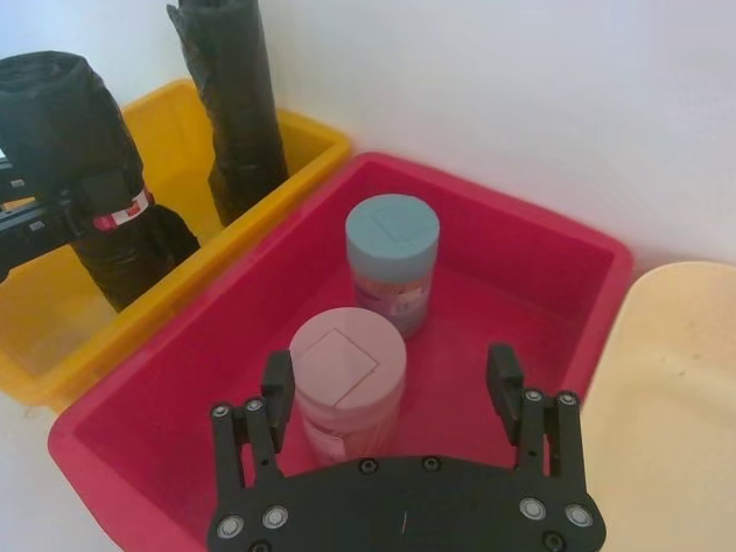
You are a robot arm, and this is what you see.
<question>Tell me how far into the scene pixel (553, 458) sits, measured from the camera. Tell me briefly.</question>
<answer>The z-distance from the camera to pixel (553, 458) is 13.3 centimeters.</answer>
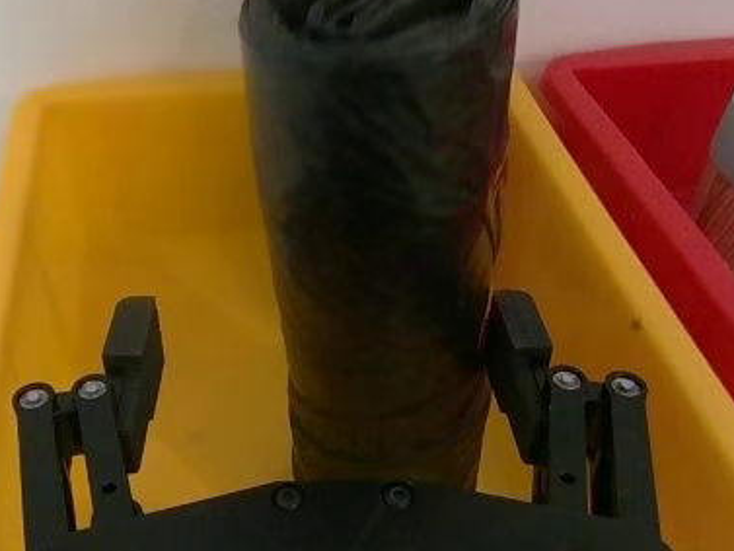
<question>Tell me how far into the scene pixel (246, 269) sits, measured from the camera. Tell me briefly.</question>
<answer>The z-distance from the camera to pixel (246, 269) is 30.0 centimeters.</answer>
